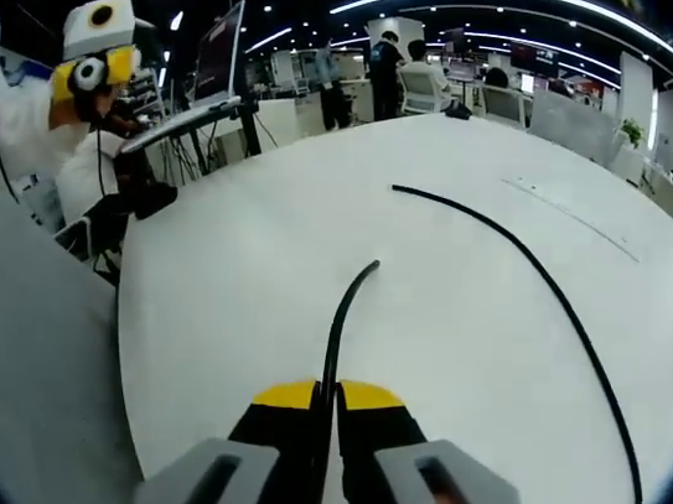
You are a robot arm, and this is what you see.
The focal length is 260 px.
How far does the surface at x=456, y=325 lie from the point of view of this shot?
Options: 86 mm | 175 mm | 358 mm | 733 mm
175 mm
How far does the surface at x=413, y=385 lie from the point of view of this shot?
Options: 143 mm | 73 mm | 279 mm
143 mm
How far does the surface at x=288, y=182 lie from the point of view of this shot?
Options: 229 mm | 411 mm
411 mm
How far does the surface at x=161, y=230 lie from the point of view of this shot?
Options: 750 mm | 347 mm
347 mm
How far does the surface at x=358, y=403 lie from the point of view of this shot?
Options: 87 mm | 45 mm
87 mm
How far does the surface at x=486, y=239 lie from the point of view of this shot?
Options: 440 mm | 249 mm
249 mm
